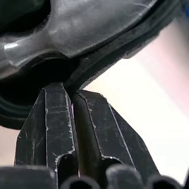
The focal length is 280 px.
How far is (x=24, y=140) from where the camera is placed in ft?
0.250

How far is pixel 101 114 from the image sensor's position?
0.085 metres

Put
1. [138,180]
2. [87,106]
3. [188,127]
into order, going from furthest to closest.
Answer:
[188,127] → [87,106] → [138,180]

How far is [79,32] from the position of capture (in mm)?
101

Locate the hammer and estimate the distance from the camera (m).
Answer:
(109, 3), 0.098 m

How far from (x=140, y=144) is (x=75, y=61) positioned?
0.052 metres

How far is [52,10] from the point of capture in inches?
4.20

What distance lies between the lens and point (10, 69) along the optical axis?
11.7 cm

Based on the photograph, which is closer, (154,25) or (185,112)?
(154,25)

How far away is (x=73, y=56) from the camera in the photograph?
109mm

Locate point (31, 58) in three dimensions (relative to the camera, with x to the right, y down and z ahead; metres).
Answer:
(-0.026, -0.015, 0.114)

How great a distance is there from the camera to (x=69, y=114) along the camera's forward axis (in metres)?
0.082

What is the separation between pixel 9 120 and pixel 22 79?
1.9cm

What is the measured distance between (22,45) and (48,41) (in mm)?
13

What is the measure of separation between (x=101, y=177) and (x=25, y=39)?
6.9cm

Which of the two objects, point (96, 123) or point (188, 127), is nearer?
point (96, 123)

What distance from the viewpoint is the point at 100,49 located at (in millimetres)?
105

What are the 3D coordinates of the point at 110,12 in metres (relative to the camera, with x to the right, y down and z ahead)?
(0.006, -0.028, 0.098)
